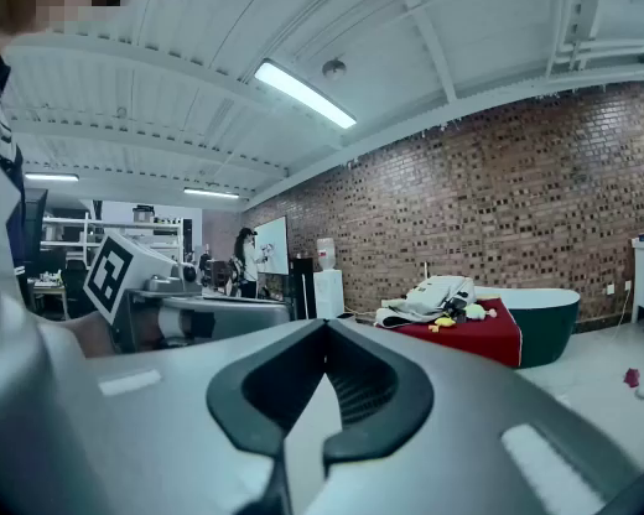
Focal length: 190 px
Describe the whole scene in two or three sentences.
A wide-angle view looks past a dark gripper into a large indoor room with a patterned brick wall and a pale ceiling with strip lights. A person with long dark hair stands near a whiteboard in the background, and shelves are visible on the left. To the right, fabric and small toy-like items lie on a red-covered surface beside a dark green tub.

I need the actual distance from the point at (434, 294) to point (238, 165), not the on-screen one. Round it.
Best guess: 3.7 metres.

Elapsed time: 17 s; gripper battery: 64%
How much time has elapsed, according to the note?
The elapsed time is 17 s.

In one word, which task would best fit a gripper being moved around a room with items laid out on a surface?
Manipulation

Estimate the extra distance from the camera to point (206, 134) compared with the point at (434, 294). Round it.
Point (206, 134) is 1.3 metres farther back.

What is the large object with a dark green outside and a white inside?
It is a bathtub.

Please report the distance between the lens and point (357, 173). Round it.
Approximately 2.5 metres.

